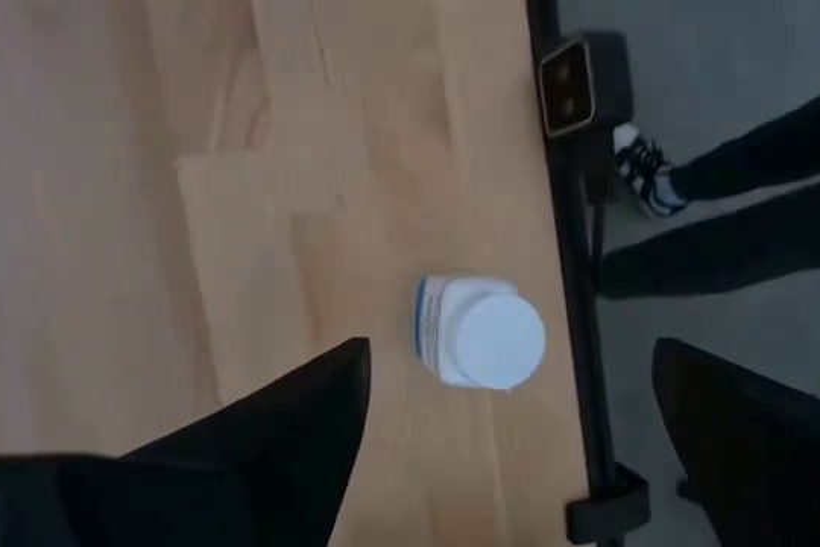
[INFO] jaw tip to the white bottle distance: 3.5 in
